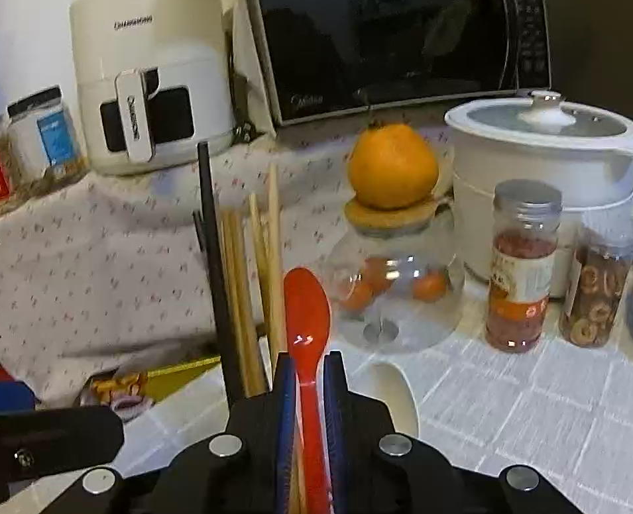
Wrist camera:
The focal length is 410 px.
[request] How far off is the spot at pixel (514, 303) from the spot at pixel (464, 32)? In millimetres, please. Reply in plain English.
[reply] The 3D distance between the spot at pixel (464, 32) and the spot at pixel (514, 303) comes to 391 millimeters.
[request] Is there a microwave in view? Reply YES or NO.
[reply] YES
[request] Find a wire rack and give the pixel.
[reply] I can't tell, because I don't see any wire rack.
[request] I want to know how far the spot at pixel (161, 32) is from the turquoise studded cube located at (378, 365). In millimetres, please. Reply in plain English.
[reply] I can't see the turquoise studded cube here.
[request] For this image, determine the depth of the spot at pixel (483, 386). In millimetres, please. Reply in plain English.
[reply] The scene depth at the spot at pixel (483, 386) is 314 millimeters.
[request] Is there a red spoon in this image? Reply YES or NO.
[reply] YES
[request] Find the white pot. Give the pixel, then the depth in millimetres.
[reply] (547, 160), 309 millimeters
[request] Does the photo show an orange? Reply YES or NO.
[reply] YES
